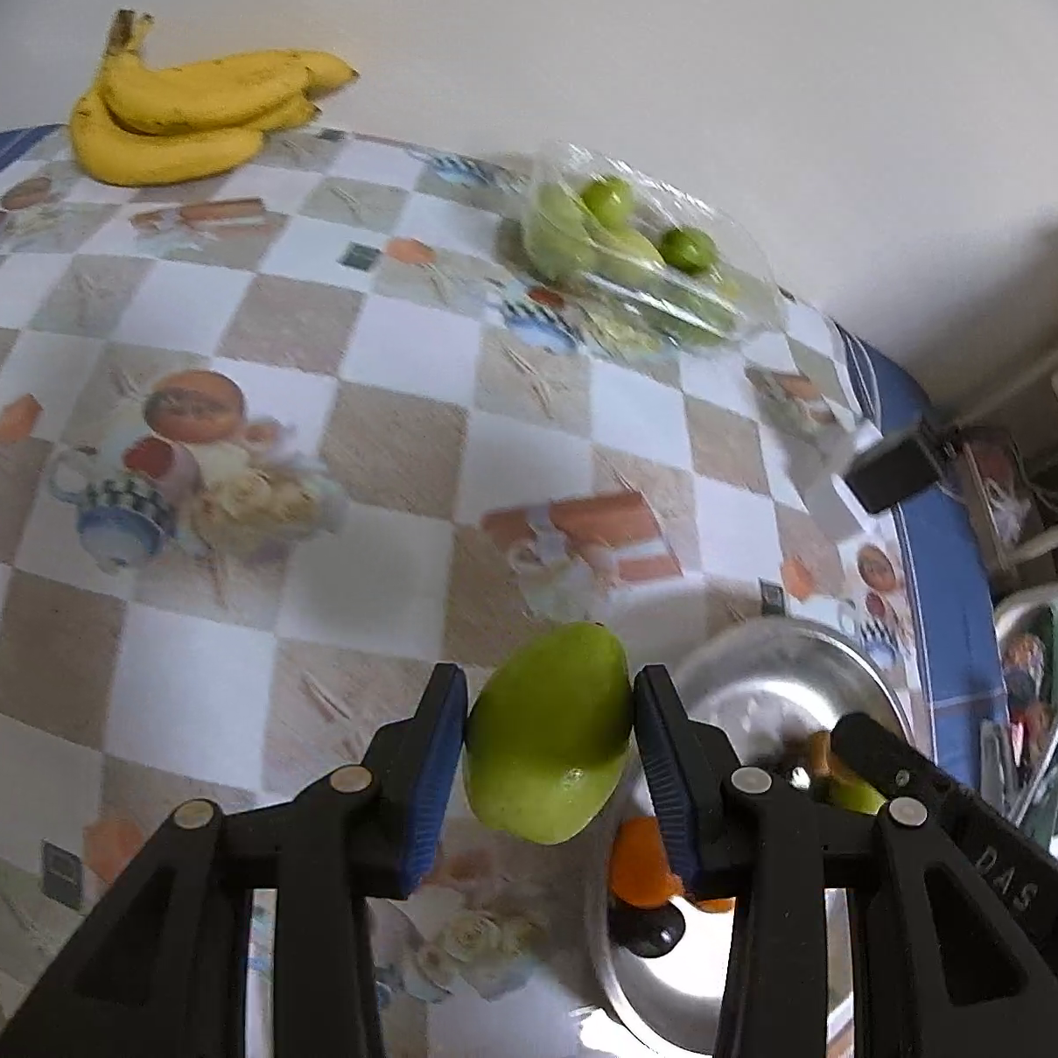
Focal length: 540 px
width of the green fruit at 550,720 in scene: 3 centimeters
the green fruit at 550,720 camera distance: 10 centimeters
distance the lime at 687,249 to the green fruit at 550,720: 37 centimeters
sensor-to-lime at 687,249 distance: 35 centimeters
